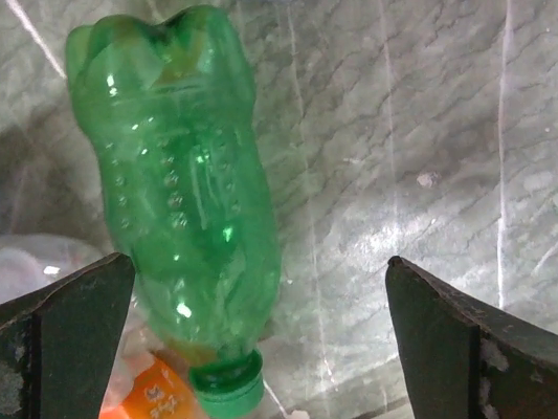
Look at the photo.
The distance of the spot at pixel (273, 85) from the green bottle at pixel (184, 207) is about 7 cm.
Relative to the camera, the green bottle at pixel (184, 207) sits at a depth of 14 cm.
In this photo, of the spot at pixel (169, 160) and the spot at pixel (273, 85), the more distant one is the spot at pixel (273, 85).
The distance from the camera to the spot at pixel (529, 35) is 15 cm.
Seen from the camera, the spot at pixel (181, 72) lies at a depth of 13 cm.
